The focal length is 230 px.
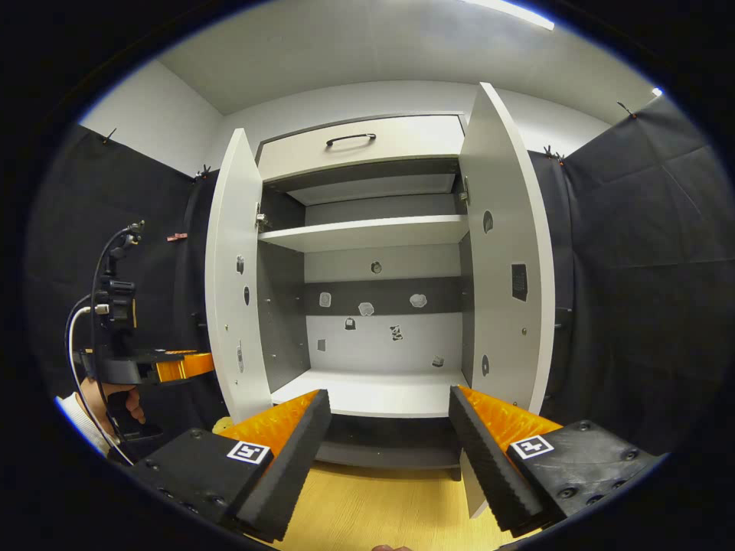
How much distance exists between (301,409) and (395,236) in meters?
0.47

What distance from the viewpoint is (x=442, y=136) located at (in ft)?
1.21

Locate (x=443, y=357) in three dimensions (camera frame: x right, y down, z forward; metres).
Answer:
(0.221, 0.270, 0.612)

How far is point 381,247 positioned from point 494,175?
455mm

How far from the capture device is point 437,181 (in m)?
0.52

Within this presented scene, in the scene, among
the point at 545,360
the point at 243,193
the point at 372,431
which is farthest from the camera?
the point at 372,431

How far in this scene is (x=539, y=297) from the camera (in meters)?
0.14

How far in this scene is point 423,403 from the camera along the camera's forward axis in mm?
401

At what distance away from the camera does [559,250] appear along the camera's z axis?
24.59 inches

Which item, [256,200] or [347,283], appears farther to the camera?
[347,283]

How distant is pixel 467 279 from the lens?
0.50 metres

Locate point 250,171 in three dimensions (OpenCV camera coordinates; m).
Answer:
(-0.235, -0.239, 0.365)

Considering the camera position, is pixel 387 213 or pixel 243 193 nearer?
pixel 243 193

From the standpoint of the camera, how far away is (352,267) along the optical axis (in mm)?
664

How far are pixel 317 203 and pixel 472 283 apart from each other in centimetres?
50.7

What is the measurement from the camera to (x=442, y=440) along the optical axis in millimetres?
419

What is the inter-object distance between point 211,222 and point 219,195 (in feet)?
0.16

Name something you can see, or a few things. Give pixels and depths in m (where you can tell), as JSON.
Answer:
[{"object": "back panel", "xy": [367, 310], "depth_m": 0.652}, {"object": "wooden floor", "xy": [367, 505]}, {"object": "grey shoe cabinet", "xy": [364, 233], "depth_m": 0.490}, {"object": "black handle", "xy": [353, 136], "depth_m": 0.398}]
